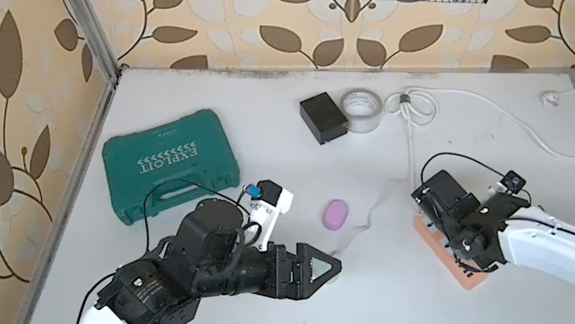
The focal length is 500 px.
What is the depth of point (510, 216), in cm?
61.3
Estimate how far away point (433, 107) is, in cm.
114.5
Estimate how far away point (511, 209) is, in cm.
62.2
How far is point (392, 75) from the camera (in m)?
1.23
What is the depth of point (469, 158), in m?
0.75
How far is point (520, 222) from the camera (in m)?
0.60
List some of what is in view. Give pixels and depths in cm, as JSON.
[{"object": "black box", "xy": [327, 122], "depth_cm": 107.9}, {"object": "clear tape roll", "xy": [363, 108], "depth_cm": 114.8}]
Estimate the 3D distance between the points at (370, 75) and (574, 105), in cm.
47.8
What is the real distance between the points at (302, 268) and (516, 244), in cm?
25.5
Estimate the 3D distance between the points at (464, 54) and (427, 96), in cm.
16.4
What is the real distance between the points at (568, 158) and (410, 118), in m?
0.34
